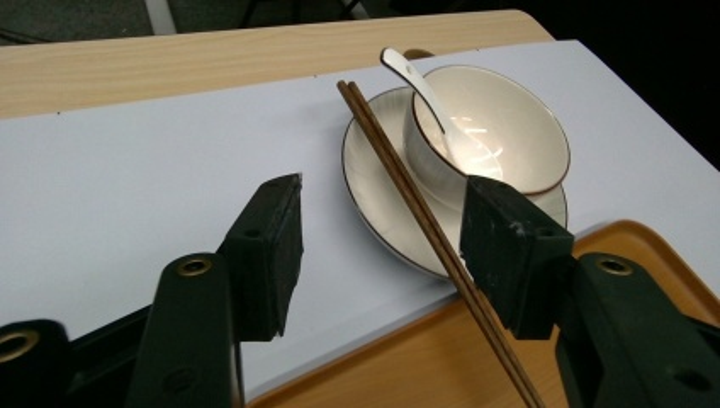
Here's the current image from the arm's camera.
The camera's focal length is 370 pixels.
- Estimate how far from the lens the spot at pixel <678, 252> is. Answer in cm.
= 33.3
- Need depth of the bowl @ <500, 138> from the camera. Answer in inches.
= 11.3
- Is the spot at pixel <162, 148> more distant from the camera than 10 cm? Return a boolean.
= true
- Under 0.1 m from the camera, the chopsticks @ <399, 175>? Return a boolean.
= false
